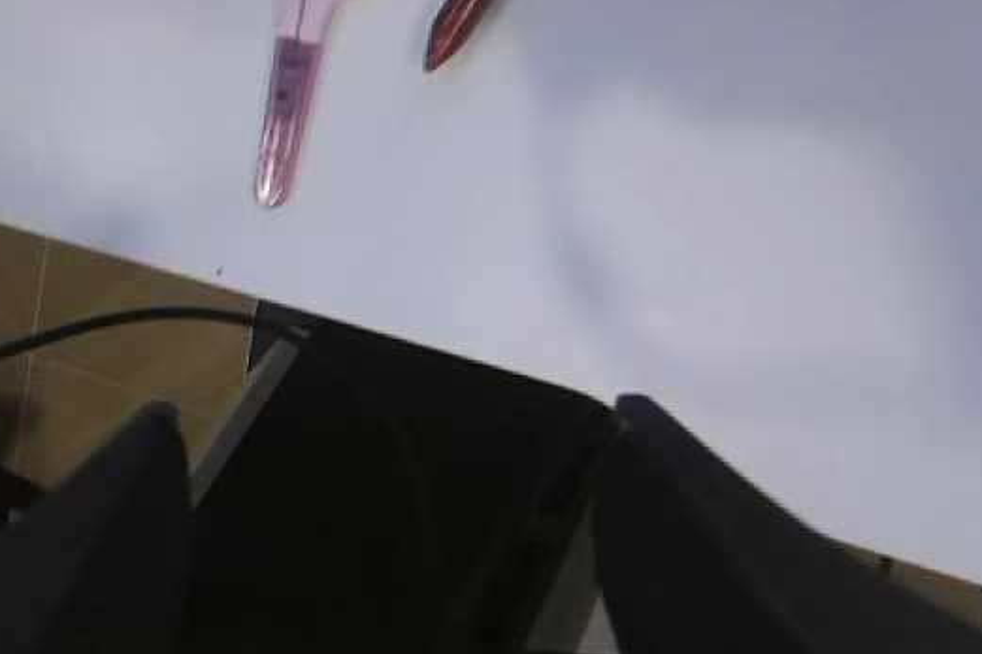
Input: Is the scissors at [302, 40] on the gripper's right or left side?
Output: Should be left.
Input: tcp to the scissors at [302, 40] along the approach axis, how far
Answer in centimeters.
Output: Close to 25.6 centimeters.
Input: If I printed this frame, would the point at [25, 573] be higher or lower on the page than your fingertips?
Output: In the frame, the point at [25, 573] appears lower than the fingertips.
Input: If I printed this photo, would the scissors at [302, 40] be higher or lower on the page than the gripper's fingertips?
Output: In the photo, the scissors at [302, 40] appears higher than the gripper's fingertips.
